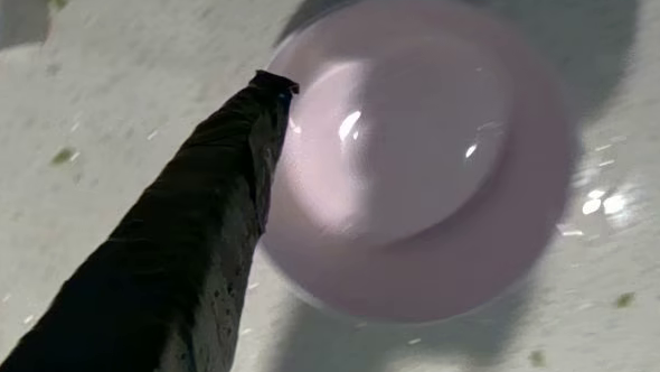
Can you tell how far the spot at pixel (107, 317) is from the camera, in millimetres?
Estimated at 82 mm.
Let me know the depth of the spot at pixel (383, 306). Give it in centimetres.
The camera is 29.5 cm from the spot at pixel (383, 306).
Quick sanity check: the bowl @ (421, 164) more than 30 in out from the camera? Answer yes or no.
No.
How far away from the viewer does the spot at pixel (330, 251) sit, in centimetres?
About 30.4 cm from the camera.
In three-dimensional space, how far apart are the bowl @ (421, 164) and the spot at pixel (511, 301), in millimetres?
About 75 mm, straight-line.
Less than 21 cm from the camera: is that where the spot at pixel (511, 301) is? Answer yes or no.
No.
